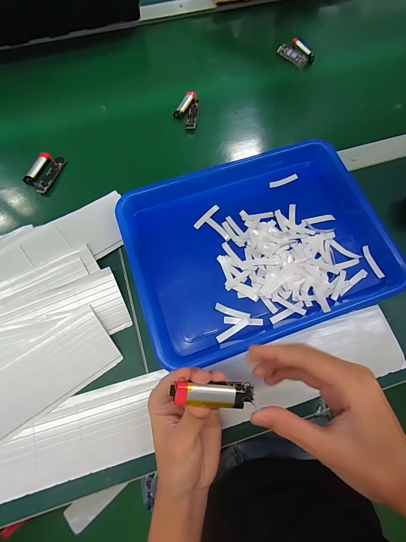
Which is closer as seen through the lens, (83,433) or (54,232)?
(83,433)

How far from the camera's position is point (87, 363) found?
1.040ft

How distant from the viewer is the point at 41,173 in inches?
16.40

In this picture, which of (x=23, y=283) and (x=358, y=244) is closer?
(x=23, y=283)

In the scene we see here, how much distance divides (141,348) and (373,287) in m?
0.316

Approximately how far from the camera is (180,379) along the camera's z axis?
20.7cm

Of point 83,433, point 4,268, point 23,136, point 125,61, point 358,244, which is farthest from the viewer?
point 23,136

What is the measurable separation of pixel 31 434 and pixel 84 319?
0.134 m

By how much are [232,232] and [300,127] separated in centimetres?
52.3

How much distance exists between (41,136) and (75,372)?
74.8 centimetres

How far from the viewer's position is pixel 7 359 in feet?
0.987

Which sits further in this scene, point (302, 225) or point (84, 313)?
point (302, 225)

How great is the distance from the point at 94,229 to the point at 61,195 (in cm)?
68.6

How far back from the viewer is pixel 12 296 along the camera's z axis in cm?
32.2

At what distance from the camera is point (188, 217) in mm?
386

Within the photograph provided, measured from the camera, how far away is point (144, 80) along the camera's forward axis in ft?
2.124

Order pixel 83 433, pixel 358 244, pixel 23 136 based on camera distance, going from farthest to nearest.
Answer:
pixel 23 136 → pixel 358 244 → pixel 83 433

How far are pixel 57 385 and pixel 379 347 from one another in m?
0.389

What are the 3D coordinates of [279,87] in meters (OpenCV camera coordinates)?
(0.203, -0.488, 0.713)

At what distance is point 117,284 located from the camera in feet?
1.128

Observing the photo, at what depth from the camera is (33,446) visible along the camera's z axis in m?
0.294

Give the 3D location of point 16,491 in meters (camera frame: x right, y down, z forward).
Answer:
(-0.197, 0.232, 0.282)

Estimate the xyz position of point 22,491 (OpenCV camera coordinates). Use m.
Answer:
(-0.190, 0.232, 0.282)
